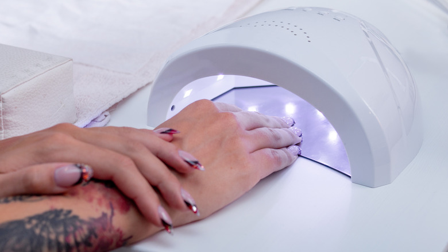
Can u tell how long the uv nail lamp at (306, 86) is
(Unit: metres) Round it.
0.20
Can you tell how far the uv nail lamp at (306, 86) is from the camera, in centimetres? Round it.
52
